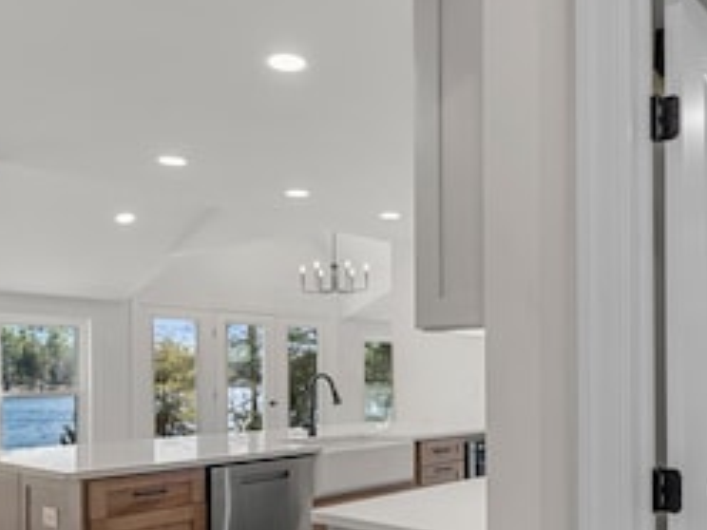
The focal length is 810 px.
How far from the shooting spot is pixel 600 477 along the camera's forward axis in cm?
137

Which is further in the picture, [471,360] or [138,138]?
[471,360]

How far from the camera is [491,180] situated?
1.52 meters

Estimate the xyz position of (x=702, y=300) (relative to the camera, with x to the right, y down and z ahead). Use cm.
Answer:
(68, 7, 154)

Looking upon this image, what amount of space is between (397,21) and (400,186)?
2458mm

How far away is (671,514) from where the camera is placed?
1409mm

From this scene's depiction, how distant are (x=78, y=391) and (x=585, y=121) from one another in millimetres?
6790

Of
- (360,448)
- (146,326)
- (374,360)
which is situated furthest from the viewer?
(374,360)

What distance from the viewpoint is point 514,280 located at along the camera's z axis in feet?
4.81

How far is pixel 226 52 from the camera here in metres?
3.08

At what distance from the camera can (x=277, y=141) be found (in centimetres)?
423

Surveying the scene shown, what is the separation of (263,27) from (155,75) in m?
0.65

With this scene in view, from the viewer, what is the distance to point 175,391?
8.04 metres

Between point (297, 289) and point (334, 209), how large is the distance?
3.11 metres

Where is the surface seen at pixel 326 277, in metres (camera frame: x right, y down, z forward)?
(-0.25, 0.17, 8.34)

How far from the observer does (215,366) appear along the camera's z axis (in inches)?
326

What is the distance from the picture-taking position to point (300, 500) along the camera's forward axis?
12.6 ft

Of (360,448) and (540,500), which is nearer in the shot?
(540,500)

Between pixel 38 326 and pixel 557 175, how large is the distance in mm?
6679

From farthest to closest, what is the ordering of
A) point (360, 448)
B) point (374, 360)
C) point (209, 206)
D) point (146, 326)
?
point (374, 360), point (146, 326), point (209, 206), point (360, 448)

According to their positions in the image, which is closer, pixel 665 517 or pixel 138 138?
pixel 665 517

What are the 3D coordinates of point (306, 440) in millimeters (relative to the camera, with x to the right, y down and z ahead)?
(-244, 949, 4294)

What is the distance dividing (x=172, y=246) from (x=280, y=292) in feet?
6.11
